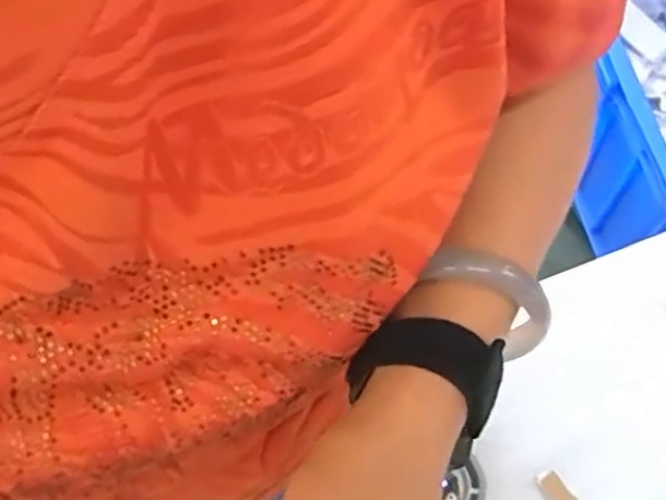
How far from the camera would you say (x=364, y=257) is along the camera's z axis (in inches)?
8.46

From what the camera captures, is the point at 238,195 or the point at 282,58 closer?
the point at 282,58

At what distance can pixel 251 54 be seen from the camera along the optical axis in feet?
0.557

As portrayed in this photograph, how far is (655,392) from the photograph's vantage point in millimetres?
482

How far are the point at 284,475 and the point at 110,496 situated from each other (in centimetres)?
10.5

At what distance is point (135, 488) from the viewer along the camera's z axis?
0.282 m

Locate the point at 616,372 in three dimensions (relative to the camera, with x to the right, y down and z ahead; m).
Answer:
(0.203, 0.088, 0.492)

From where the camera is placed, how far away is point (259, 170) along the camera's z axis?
7.62 inches

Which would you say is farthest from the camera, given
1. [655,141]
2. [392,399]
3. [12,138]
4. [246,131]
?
[655,141]

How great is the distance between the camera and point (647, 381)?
19.10 inches

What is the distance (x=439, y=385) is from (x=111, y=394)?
110mm

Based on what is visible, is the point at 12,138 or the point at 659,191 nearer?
the point at 12,138

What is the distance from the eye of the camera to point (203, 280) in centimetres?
21.3

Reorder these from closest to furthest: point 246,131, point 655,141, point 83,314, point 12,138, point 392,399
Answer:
point 12,138
point 246,131
point 83,314
point 392,399
point 655,141

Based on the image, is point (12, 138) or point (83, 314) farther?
point (83, 314)

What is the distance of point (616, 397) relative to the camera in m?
0.486

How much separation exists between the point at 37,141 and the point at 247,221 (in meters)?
0.061

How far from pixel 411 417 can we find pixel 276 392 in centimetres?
4.6

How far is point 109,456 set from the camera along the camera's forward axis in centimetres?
23.2

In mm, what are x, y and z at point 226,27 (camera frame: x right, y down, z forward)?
(-25, -52, 165)

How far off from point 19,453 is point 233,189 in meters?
0.112

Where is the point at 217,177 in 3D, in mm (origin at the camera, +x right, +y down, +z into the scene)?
(-32, -20, 195)

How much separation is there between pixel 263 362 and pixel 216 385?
1.9 cm
